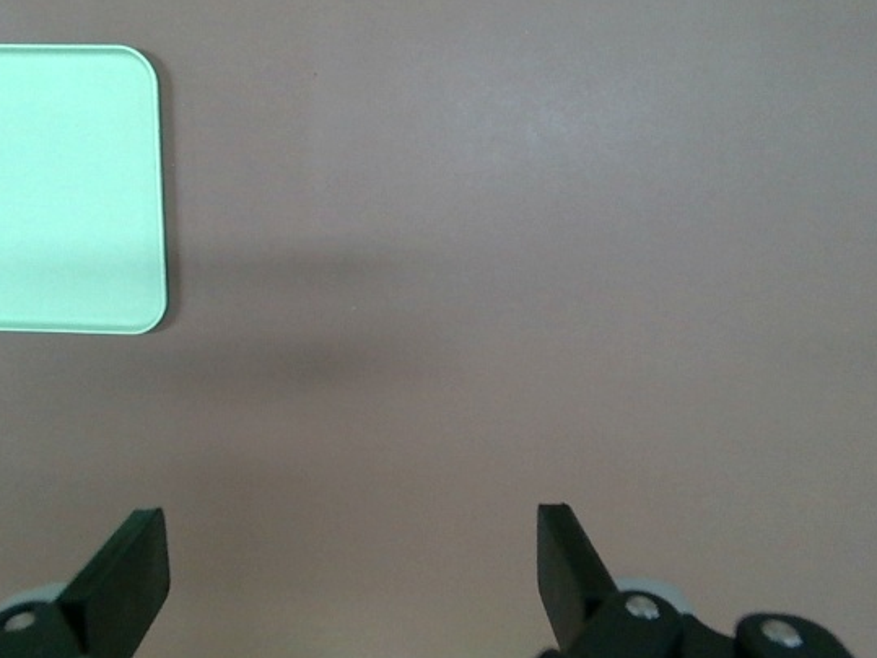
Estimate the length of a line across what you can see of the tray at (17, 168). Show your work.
Real span ≈ 26.7 cm
Edges: (17, 46), (17, 329)
Span in pixels = 329 − 46 = 283 px
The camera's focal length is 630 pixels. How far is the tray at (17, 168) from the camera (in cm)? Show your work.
Depth = focal length × real span / span in pixels = 630 × 26.7 / 283 = 59.4 cm
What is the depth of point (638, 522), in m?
0.62
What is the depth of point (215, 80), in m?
0.57
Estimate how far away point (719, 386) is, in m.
0.59
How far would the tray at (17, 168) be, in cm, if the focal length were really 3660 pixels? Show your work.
Depth = focal length × real span / span in pixels = 3660 × 26.7 / 283 = 345.3 cm
